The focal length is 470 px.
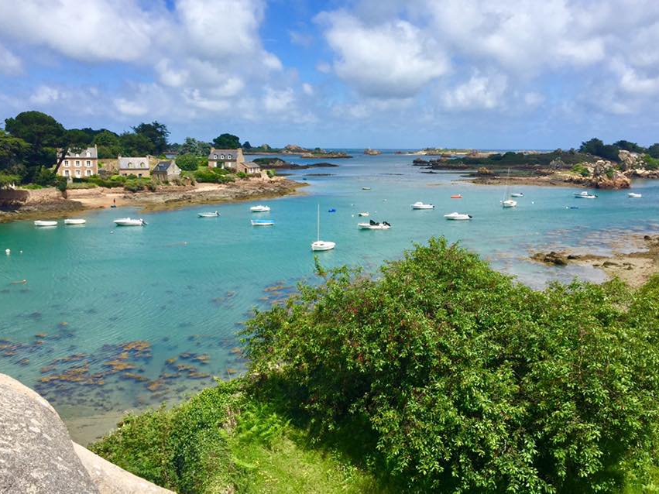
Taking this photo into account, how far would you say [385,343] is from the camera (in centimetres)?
1380

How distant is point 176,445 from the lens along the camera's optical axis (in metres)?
14.0

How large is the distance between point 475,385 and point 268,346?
8.84 meters

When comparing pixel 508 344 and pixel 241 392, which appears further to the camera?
pixel 241 392

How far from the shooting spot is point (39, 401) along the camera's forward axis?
8336 millimetres

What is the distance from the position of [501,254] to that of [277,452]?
1564 inches

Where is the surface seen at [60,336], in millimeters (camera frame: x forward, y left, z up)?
(28743, 16422, -5464)

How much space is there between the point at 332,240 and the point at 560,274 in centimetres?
2663

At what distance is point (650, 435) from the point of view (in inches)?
436

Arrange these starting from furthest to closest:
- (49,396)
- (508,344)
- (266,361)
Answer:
(49,396)
(266,361)
(508,344)

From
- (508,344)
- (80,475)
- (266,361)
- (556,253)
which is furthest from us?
(556,253)

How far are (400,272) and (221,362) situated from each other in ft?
40.5

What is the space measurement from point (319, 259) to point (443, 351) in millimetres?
35773

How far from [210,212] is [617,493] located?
71486 millimetres

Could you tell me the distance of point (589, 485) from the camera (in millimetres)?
11998

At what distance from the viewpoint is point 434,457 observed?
1142 cm

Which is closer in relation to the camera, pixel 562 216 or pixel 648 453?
pixel 648 453

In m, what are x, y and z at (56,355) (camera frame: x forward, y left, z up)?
(26.07, 15.07, -6.03)

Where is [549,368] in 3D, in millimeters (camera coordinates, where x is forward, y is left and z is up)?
(11634, -5555, -3063)

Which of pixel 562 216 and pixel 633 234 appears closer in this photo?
pixel 633 234

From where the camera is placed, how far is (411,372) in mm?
13054

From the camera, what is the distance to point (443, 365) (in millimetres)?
12608

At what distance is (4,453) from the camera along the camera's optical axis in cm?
605
